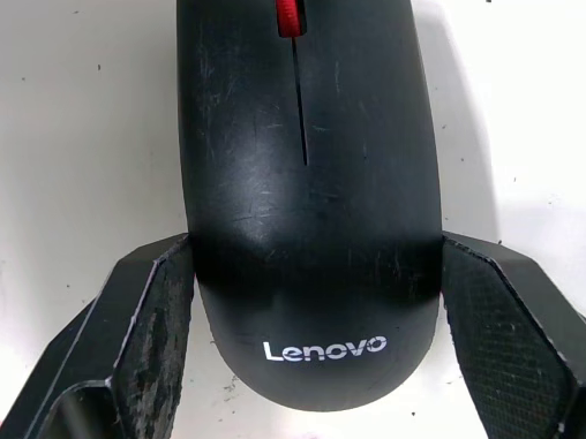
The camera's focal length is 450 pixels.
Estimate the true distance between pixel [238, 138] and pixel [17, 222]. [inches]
3.1 in
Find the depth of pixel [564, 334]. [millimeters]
65 mm
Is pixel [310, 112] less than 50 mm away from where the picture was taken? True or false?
False
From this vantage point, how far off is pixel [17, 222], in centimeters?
12.8 cm
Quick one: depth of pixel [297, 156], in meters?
0.094 m
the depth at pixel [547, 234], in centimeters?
12.7 cm
